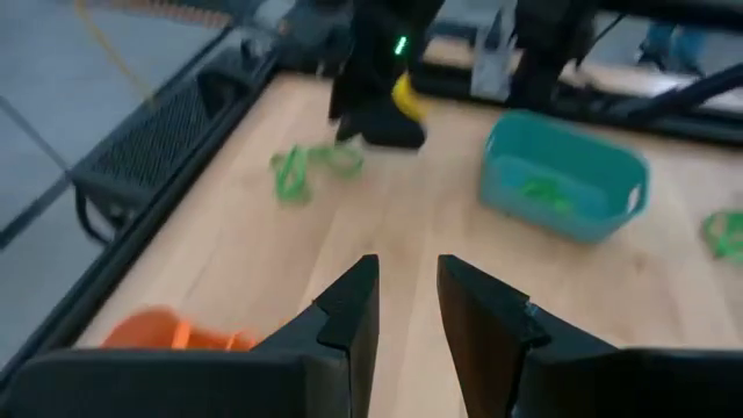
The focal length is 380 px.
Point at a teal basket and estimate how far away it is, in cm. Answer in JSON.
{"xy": [563, 180], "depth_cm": 42.7}
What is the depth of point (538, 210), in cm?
37.0
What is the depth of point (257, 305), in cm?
31.7
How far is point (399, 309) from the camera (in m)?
0.322
